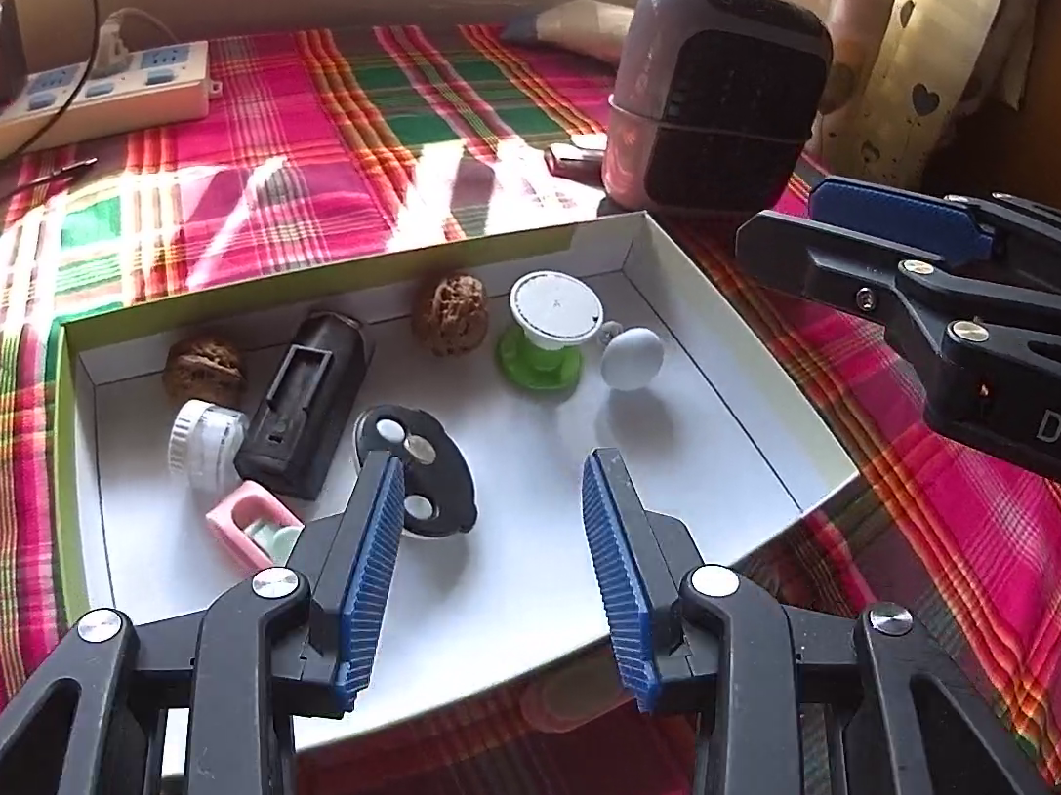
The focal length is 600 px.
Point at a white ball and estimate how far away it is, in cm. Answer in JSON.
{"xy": [630, 361], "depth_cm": 22.3}
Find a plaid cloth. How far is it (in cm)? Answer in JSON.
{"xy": [364, 141], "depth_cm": 33.2}
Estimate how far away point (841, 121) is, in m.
0.445
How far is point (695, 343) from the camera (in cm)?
24.7
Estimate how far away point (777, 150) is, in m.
0.287
